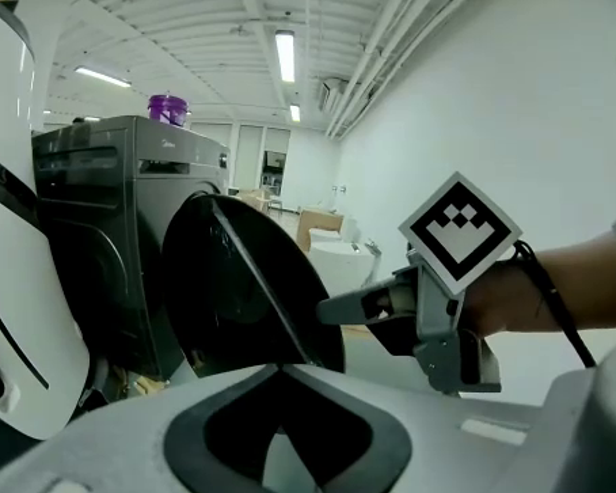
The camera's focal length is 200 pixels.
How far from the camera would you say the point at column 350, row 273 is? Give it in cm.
approx. 198.7 centimetres

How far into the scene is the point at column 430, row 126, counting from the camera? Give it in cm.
approx. 147.6 centimetres

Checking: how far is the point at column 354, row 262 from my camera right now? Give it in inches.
approx. 76.9 inches

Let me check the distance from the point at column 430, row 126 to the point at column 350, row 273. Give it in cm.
approx. 145.6 centimetres

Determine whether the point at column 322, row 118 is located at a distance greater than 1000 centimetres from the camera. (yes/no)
no

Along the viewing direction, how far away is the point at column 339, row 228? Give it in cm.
approx. 304.9 centimetres

